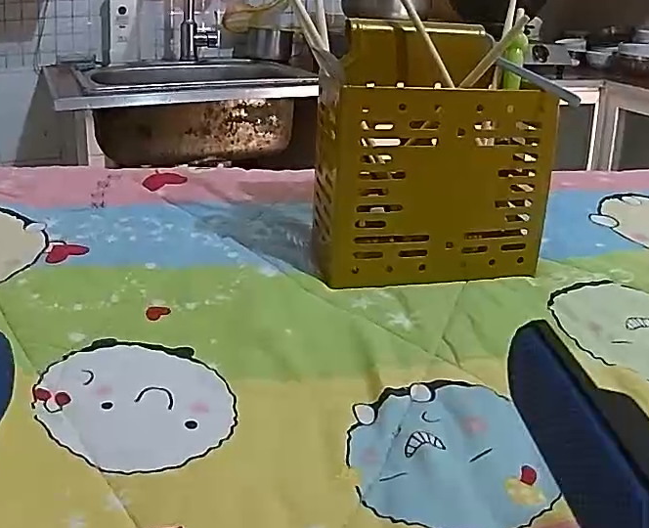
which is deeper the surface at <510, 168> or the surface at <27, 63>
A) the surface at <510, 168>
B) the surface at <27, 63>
B

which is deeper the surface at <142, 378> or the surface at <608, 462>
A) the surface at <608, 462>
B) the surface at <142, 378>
B

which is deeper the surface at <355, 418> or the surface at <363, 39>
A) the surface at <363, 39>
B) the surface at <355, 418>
A

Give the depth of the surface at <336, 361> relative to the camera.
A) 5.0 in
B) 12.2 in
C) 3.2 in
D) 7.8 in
B

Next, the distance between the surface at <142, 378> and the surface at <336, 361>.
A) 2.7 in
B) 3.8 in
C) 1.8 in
B

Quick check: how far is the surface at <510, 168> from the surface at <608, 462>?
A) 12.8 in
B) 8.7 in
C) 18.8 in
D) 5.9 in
A

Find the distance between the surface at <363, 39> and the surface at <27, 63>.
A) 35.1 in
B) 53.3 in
B

